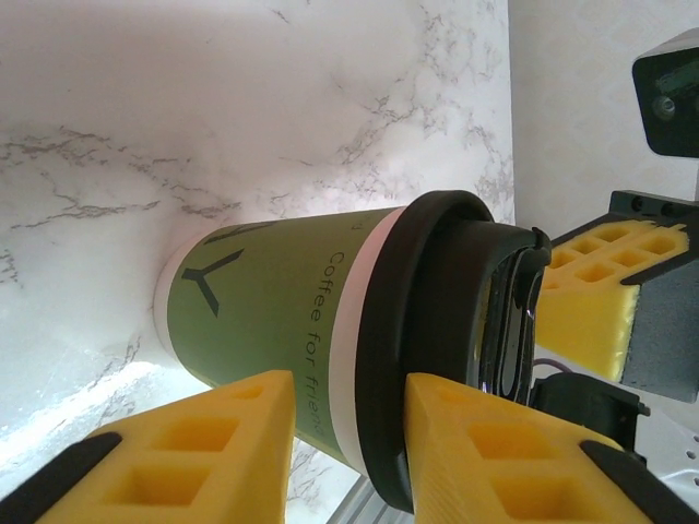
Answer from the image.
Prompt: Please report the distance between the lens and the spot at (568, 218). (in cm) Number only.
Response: 60.2

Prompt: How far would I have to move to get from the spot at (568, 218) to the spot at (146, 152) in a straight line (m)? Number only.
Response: 0.590

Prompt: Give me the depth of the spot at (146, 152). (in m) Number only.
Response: 0.156

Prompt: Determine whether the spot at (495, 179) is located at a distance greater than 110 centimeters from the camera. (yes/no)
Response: No

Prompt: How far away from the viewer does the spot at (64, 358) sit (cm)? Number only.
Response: 13.9

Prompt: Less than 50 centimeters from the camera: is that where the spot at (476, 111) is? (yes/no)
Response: Yes

